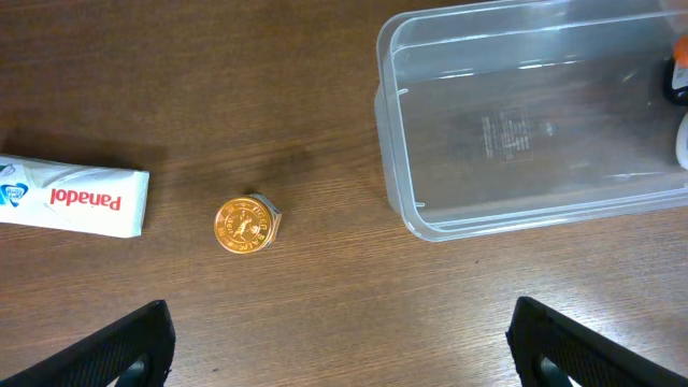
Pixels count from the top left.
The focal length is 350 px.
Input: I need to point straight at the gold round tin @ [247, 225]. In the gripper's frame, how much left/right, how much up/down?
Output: 6.6 centimeters left, then 5.0 centimeters down.
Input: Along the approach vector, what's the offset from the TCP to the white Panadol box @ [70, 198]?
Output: 15.3 centimeters.
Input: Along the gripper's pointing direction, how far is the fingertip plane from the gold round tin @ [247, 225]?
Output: 13.2 centimeters.
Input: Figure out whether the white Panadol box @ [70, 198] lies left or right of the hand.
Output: Left.
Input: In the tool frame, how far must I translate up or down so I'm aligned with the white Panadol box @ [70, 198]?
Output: 4.1 centimeters down.
